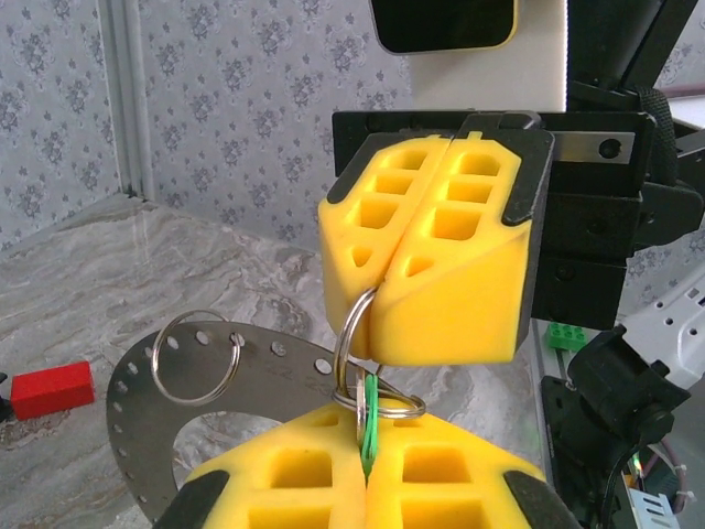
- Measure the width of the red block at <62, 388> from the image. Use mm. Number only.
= 40
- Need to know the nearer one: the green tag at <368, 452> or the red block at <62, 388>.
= green tag
